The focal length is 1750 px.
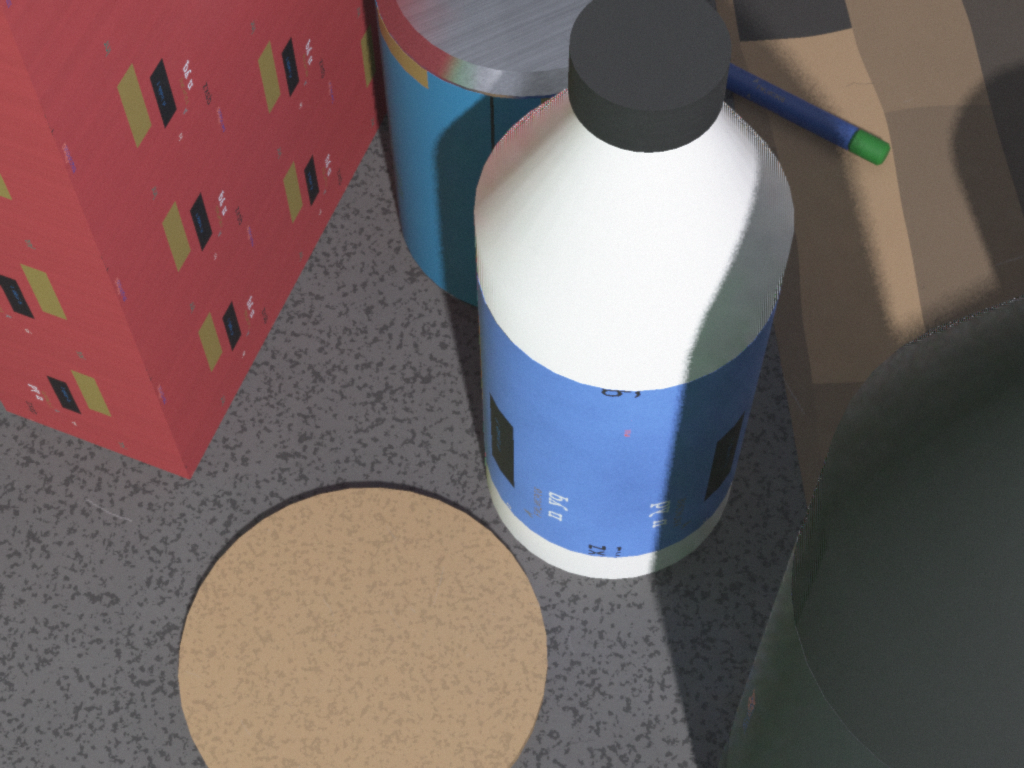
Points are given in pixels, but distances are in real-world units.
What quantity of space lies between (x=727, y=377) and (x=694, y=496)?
2.34 inches

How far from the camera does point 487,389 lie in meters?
0.421

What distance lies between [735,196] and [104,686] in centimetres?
21.7

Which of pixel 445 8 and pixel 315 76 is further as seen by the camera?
pixel 315 76

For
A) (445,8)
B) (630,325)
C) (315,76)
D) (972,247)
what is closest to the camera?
(630,325)

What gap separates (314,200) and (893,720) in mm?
275

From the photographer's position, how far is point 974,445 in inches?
9.47

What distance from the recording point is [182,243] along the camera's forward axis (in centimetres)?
42.0

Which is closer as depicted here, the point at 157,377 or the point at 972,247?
the point at 157,377

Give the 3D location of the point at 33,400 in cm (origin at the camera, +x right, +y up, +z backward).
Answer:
(-13.0, -0.4, -47.5)

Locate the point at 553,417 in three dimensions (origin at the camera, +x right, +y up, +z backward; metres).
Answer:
(0.009, -0.008, -0.393)

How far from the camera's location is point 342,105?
1.632 ft

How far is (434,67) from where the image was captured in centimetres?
41.4

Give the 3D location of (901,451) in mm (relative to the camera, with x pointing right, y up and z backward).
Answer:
(57, -10, -256)

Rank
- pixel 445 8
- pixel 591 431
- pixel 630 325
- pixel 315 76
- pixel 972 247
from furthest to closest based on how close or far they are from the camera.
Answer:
1. pixel 972 247
2. pixel 315 76
3. pixel 445 8
4. pixel 591 431
5. pixel 630 325

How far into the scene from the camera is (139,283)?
404 mm

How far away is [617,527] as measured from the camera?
1.433 feet

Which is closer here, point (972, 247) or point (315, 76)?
point (315, 76)

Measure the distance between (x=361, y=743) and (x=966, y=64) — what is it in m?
0.282

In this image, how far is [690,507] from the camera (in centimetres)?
43.9

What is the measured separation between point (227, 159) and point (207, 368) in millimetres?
63

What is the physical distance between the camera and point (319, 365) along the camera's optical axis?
0.498 metres

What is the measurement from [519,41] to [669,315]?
0.095 metres
